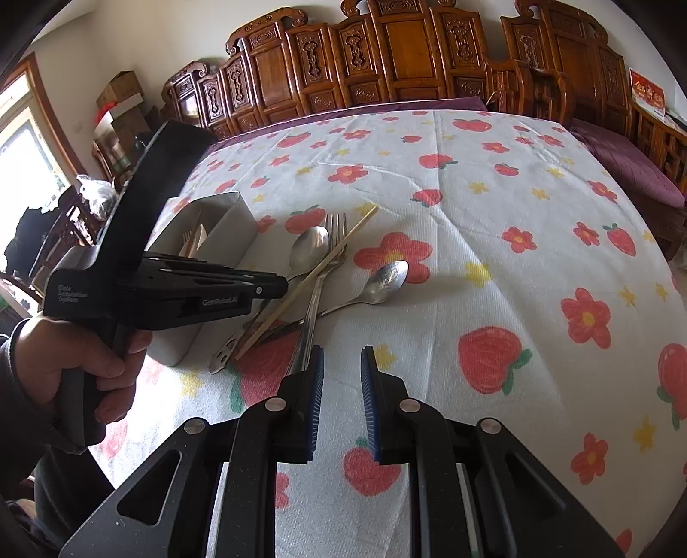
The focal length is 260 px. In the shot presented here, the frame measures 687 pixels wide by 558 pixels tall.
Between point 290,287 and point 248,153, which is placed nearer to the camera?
point 290,287

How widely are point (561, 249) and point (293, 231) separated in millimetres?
285

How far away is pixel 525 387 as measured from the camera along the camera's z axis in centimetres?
13.3

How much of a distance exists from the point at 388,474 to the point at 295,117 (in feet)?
4.774

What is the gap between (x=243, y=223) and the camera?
11.02 inches

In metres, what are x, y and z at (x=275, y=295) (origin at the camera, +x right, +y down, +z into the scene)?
(-0.054, 0.005, 0.211)

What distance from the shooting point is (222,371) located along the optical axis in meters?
0.200

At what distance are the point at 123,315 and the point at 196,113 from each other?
6.180ft

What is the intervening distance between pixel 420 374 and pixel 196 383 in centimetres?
18.5

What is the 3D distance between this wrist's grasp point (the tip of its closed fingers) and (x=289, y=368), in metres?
0.075

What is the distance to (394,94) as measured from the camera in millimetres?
940

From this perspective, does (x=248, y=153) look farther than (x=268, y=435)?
Yes

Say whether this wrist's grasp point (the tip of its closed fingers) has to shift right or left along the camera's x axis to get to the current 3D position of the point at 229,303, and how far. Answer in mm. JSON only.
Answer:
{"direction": "left", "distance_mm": 60}

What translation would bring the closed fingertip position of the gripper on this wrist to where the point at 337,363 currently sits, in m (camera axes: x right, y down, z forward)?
(-0.004, 0.015, 0.053)

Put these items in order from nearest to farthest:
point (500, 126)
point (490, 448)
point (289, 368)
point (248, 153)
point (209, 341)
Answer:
1. point (490, 448)
2. point (289, 368)
3. point (209, 341)
4. point (500, 126)
5. point (248, 153)

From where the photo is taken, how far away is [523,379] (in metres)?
0.136

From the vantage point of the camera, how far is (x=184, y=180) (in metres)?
0.104

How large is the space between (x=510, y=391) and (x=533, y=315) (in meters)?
0.063

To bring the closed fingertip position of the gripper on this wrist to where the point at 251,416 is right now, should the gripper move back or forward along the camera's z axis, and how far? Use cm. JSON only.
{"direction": "back", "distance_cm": 5.8}

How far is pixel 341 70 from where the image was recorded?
0.922 meters

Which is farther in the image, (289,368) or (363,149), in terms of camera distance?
(363,149)

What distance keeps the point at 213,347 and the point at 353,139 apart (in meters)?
0.421

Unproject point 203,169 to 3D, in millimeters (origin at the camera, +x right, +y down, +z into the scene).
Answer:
(-385, -334, 609)

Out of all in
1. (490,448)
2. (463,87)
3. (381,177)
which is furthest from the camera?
(463,87)

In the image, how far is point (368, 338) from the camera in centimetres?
18.8

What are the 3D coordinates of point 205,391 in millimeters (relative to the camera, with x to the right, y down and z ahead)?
(-116, 86, 191)

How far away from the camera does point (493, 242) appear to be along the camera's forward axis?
21.1 centimetres
